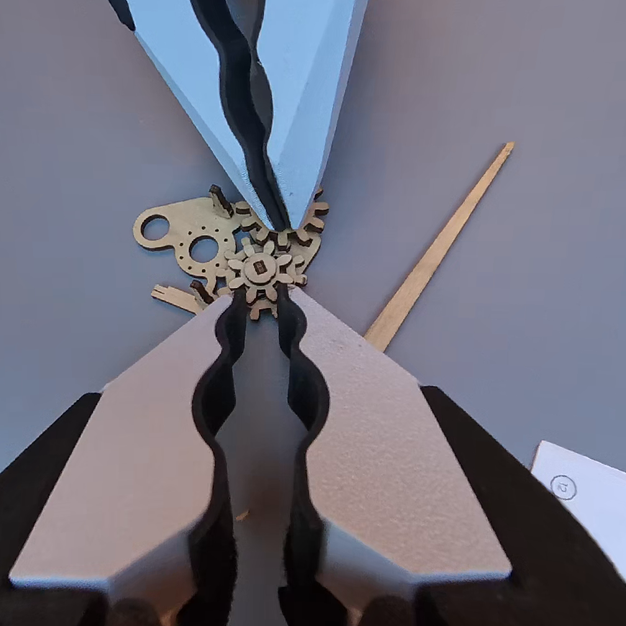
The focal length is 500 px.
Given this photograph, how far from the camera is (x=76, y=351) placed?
0.520 feet

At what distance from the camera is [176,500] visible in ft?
0.233

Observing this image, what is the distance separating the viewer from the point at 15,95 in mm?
198

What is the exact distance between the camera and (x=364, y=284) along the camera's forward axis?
0.536 ft

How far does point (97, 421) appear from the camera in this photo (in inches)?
3.31

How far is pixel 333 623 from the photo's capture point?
129 millimetres

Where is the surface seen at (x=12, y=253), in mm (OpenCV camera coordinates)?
(-110, -21, 173)

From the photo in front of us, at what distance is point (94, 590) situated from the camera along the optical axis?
5.9cm

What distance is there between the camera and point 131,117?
7.54 inches

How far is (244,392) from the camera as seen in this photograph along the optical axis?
152 millimetres
